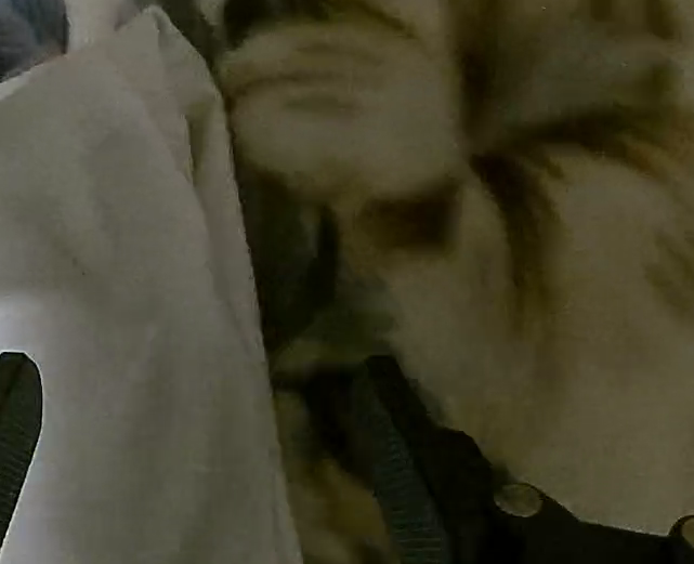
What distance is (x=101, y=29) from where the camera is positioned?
17.7 centimetres

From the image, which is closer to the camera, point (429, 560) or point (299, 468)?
point (429, 560)

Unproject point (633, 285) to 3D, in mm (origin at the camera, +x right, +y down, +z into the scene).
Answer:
(66, 3, 141)

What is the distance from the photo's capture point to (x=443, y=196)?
0.151m

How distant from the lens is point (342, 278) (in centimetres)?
16.3

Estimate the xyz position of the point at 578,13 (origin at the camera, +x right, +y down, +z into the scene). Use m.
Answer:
(0.053, -0.055, 0.131)

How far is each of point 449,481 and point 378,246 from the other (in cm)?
7.7

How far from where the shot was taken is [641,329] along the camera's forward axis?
0.469 ft

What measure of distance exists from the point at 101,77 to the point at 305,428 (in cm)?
10.5

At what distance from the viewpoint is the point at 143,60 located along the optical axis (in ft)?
0.498

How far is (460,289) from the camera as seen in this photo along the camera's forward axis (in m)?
0.155

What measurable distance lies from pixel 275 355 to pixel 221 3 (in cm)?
9.4

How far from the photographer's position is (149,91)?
15.2 centimetres

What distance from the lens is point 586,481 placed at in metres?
0.156

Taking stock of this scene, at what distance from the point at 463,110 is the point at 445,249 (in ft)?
0.104

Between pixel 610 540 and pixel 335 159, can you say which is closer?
pixel 610 540

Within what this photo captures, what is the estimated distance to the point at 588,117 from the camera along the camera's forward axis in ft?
0.447

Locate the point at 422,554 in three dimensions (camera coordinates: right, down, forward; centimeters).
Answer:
(1.2, 3.9, 9.0)

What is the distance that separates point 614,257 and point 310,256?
7.4 centimetres

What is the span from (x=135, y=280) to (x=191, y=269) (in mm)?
15
